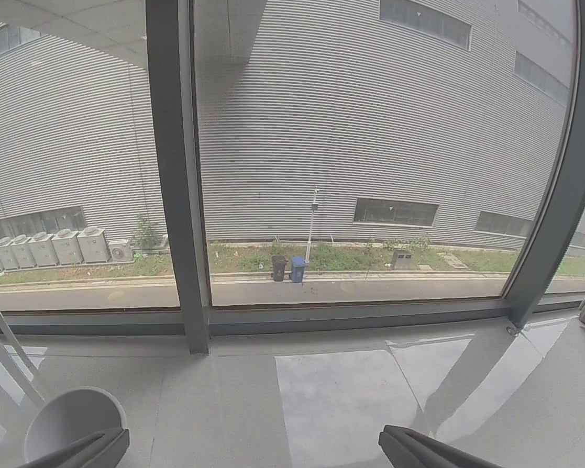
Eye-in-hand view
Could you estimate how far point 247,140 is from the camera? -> about 28.8 in
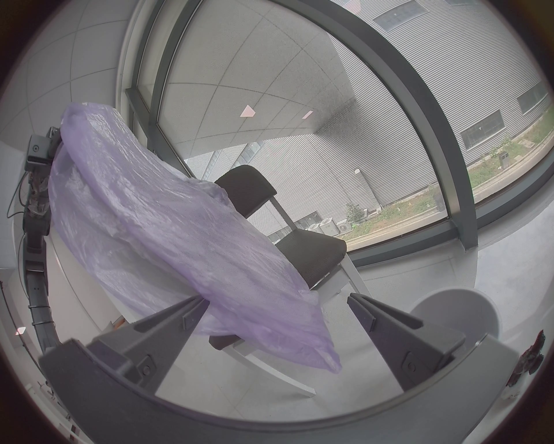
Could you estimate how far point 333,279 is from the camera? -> about 11.6 in
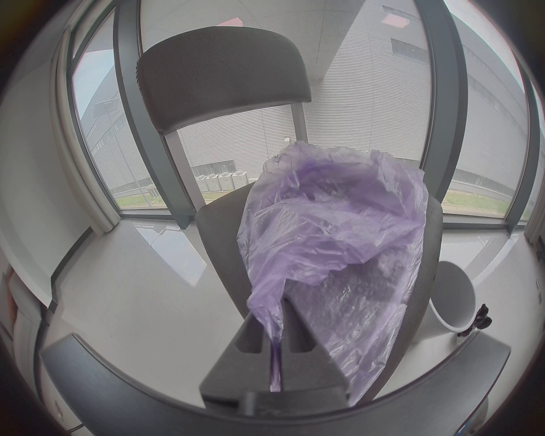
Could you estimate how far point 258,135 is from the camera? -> about 25.3 in
